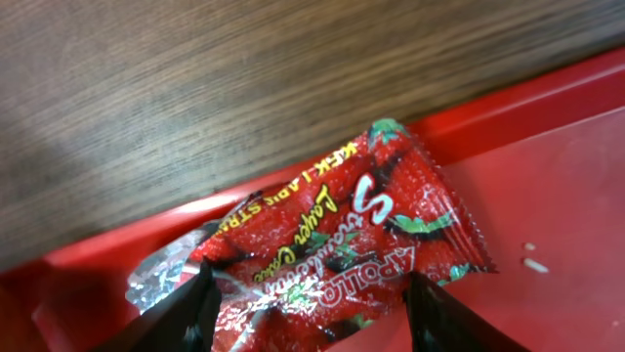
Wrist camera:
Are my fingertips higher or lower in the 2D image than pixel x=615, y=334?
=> higher
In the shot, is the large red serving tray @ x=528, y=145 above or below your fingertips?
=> above
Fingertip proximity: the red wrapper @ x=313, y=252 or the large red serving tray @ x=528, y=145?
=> the red wrapper
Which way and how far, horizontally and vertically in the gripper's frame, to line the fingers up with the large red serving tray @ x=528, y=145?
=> 63 mm right, then 41 mm up
